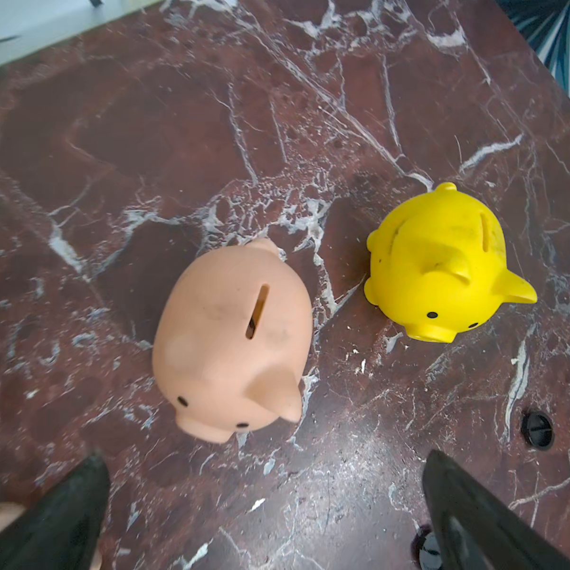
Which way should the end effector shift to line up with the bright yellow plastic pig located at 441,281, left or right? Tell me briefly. Right, no doubt.
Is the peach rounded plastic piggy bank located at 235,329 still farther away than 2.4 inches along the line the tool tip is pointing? yes
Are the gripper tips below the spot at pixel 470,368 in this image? Yes.
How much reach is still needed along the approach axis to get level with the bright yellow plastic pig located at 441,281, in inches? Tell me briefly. Close to 5.7 inches.
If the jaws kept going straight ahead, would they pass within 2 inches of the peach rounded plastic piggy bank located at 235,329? yes
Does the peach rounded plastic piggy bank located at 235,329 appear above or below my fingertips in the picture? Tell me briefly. The peach rounded plastic piggy bank located at 235,329 appears above the fingertips in the picture.
